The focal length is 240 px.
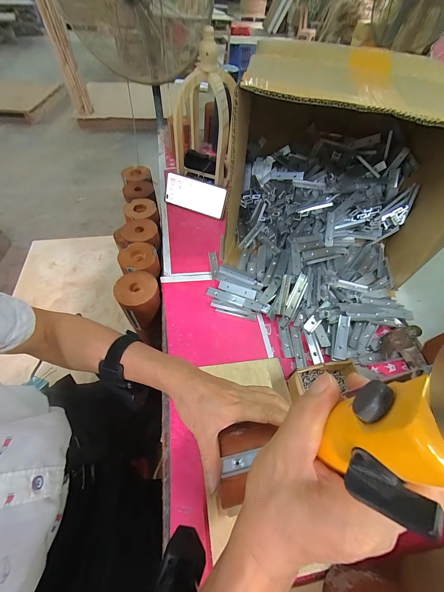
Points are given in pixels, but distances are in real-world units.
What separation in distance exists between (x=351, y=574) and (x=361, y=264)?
1.554 feet

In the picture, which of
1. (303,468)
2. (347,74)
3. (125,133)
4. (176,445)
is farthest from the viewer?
(125,133)

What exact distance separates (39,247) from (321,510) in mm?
1095

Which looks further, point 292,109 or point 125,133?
point 125,133

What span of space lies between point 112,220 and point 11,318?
1658 millimetres

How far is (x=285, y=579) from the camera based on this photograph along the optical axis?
0.138 m

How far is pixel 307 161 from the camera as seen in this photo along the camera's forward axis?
1.936 ft

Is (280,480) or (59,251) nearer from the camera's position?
(280,480)

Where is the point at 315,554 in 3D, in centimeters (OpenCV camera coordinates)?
(4.6, 12.8, 11.8)

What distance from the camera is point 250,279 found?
0.471 metres

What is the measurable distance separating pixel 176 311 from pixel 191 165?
428mm

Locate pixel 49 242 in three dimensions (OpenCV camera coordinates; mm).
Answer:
(-660, -204, 915)

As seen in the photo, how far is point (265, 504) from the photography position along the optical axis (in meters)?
0.138

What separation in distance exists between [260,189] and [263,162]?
0.095 metres

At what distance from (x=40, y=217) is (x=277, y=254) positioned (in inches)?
72.08

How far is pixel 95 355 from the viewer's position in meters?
0.319

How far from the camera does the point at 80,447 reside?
1.162 ft

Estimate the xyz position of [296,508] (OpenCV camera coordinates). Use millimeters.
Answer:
(39, 110, 124)

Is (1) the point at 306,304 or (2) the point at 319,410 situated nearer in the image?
(2) the point at 319,410

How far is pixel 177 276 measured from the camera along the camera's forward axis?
1.644ft

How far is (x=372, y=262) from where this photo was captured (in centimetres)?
52.0

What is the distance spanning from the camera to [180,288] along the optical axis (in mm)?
490

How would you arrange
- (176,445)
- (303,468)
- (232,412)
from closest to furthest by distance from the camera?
(303,468) < (232,412) < (176,445)
